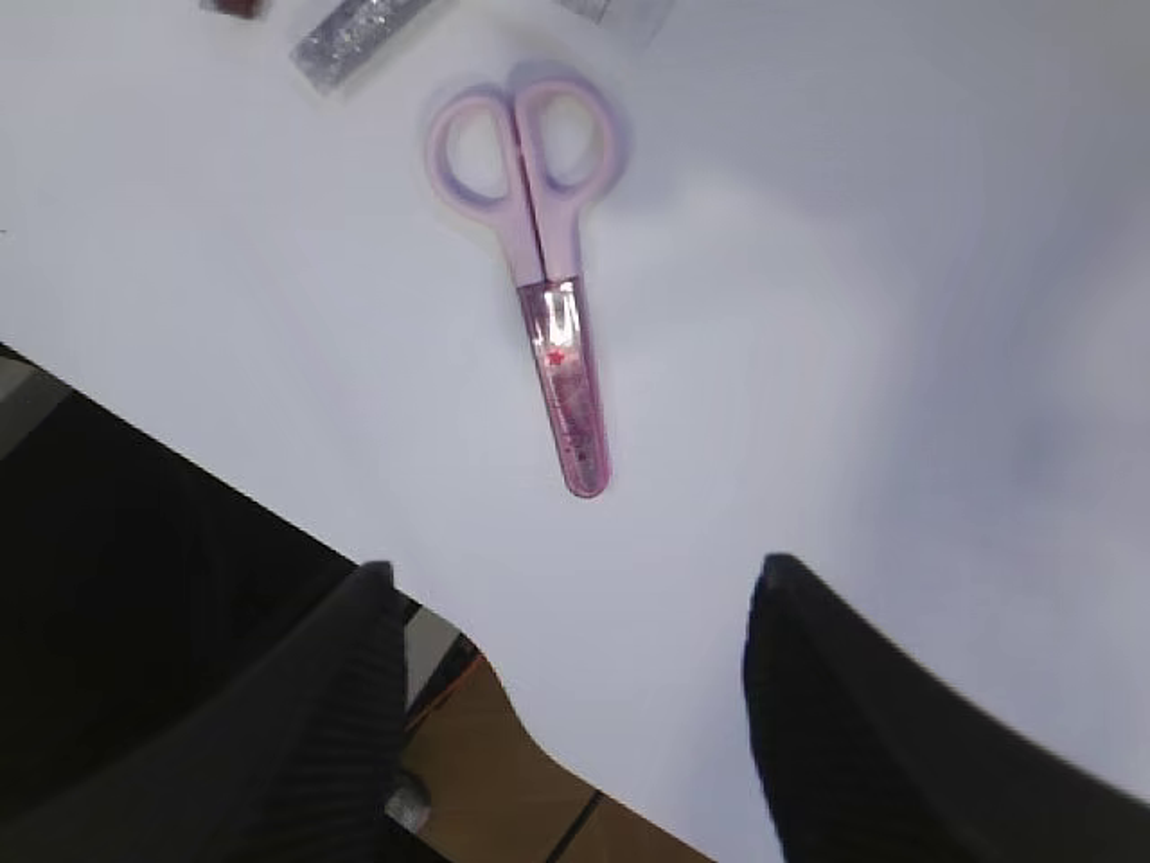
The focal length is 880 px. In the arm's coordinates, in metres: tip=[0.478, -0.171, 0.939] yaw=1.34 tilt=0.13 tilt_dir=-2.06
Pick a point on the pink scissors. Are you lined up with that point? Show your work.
Pink scissors: at (539, 270)
Spot straight below the gripper: (622, 293)
Error right in the image ≈ -0.024 m
Error up in the image ≈ 0.006 m
Image right, in the arm's axes = (cos(yaw), sin(yaw)) = (cos(1.34), sin(1.34)) = (0.229, 0.973)
Image up, in the arm's axes = (-sin(yaw), cos(yaw)) = (-0.973, 0.229)
Move = error right × image right + error up × image up = -0.024 × (0.229, 0.973) + 0.006 × (-0.973, 0.229) = (-0.011, -0.022) m
Target = tip + move = (0.478, -0.171) + (-0.011, -0.022) = (0.467, -0.193) m
Distance to move = √((-0.011)² + (-0.022)²) = 0.025 m
Lined up (within 0.02 m)? 0.025 ≥ 0.02, so no
